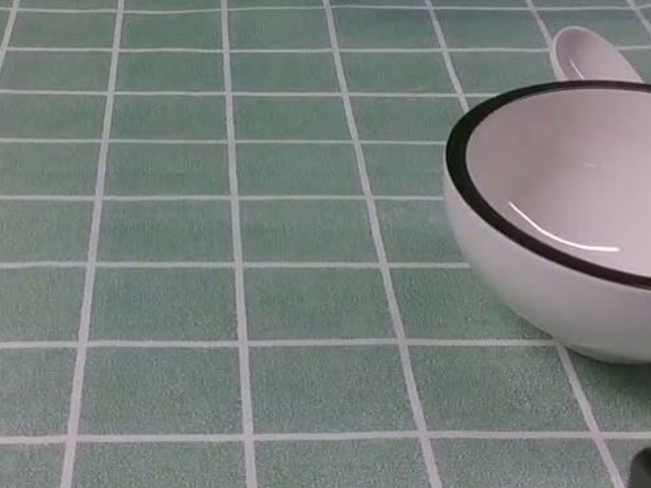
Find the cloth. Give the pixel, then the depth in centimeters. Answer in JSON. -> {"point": [152, 391], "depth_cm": 33.4}
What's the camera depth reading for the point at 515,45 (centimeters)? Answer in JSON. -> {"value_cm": 52.8}
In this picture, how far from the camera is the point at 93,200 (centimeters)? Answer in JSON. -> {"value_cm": 41.0}
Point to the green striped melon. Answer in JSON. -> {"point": null}
